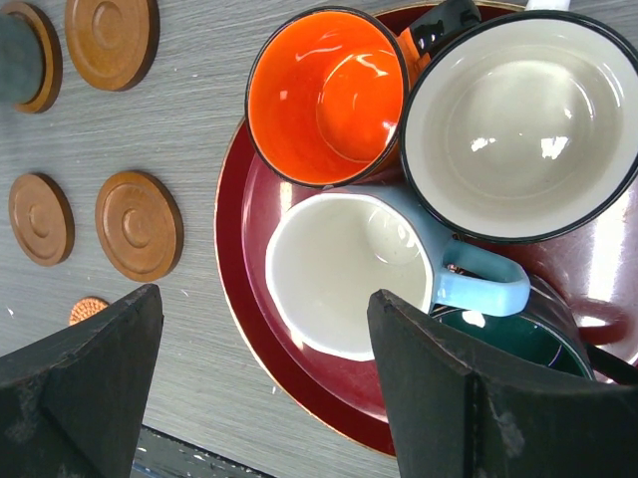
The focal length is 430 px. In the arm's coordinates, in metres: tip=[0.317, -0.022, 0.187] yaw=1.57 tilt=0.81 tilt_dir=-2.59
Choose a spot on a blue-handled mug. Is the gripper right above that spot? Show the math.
Blue-handled mug: pixel (358, 243)
Where the gripper would land: (382, 229)
Error right in the picture ≈ -0.007 m
Error up in the picture ≈ -0.005 m
Picture right, in the arm's axes = (cos(yaw), sin(yaw)) = (cos(1.57), sin(1.57)) = (0.001, 1.000)
Picture up, in the arm's axes = (-sin(yaw), cos(yaw)) = (-1.000, 0.001)
Move = error right × picture right + error up × picture up = -0.007 × (0.001, 1.000) + (-0.005) × (-1.000, 0.001) = (0.005, -0.007) m
New position = tip + move = (0.317, -0.022) + (0.005, -0.007) = (0.322, -0.029) m
Length of the move = √(0.005² + (-0.007)²) = 0.009 m
Lined up (within 0.02 m)? 0.009 < 0.02, so yes
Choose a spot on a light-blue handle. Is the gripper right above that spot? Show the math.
Light-blue handle: pixel (496, 294)
Where the gripper would land: (382, 229)
Error right in the picture ≈ 0.071 m
Error up in the picture ≈ -0.010 m
Picture right, in the arm's axes = (cos(yaw), sin(yaw)) = (cos(1.57), sin(1.57)) = (0.001, 1.000)
Picture up, in the arm's axes = (-sin(yaw), cos(yaw)) = (-1.000, 0.001)
Move = error right × picture right + error up × picture up = 0.071 × (0.001, 1.000) + (-0.010) × (-1.000, 0.001) = (0.010, 0.071) m
New position = tip + move = (0.317, -0.022) + (0.010, 0.071) = (0.327, 0.049) m
Length of the move = √(0.010² + 0.071²) = 0.072 m
Lined up (within 0.02 m)? 0.072 ≥ 0.02, so no
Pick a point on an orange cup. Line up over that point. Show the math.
Orange cup: pixel (335, 70)
Where the gripper would land: (382, 229)
Error right in the picture ≈ -0.036 m
Error up in the picture ≈ 0.103 m
Picture right, in the arm's axes = (cos(yaw), sin(yaw)) = (cos(1.57), sin(1.57)) = (0.001, 1.000)
Picture up, in the arm's axes = (-sin(yaw), cos(yaw)) = (-1.000, 0.001)
Move = error right × picture right + error up × picture up = -0.036 × (0.001, 1.000) + 0.103 × (-1.000, 0.001) = (-0.103, -0.036) m
New position = tip + move = (0.317, -0.022) + (-0.103, -0.036) = (0.214, -0.058) m
Length of the move = √((-0.103)² + (-0.036)²) = 0.109 m
Already lined up (within 0.02 m)? 0.109 ≥ 0.02, so no
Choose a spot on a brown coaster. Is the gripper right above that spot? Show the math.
Brown coaster: pixel (139, 216)
Where the gripper would land: (382, 229)
Error right in the picture ≈ -0.240 m
Error up in the picture ≈ -0.009 m (measured parallel to the ground, though from here the point appears above the landing spot)
Picture right, in the arm's axes = (cos(yaw), sin(yaw)) = (cos(1.57), sin(1.57)) = (0.001, 1.000)
Picture up, in the arm's axes = (-sin(yaw), cos(yaw)) = (-1.000, 0.001)
Move = error right × picture right + error up × picture up = -0.240 × (0.001, 1.000) + (-0.009) × (-1.000, 0.001) = (0.009, -0.240) m
New position = tip + move = (0.317, -0.022) + (0.009, -0.240) = (0.326, -0.262) m
Length of the move = √(0.009² + (-0.240)²) = 0.240 m
Lined up (within 0.02 m)? 0.240 ≥ 0.02, so no
